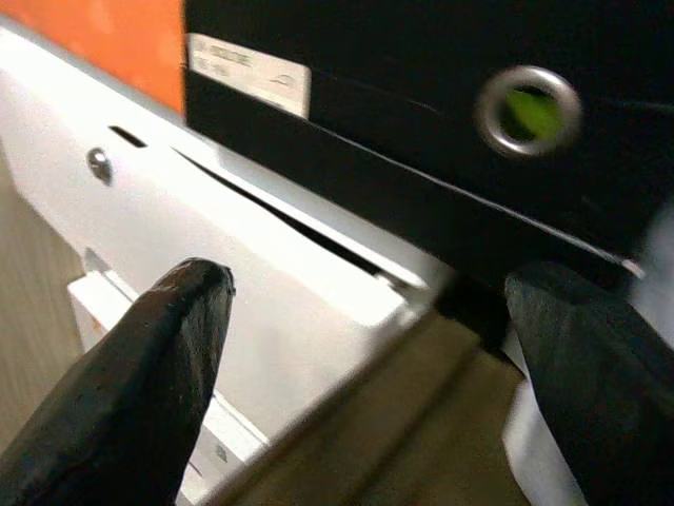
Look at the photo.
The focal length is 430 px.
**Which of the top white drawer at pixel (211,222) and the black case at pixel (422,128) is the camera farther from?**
The top white drawer.

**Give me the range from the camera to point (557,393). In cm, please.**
7.9 cm.

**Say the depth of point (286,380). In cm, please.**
22.8 cm.

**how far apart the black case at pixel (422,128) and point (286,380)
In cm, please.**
15.3 cm.

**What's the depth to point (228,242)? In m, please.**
0.213 m.

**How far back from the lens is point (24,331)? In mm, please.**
507 mm.

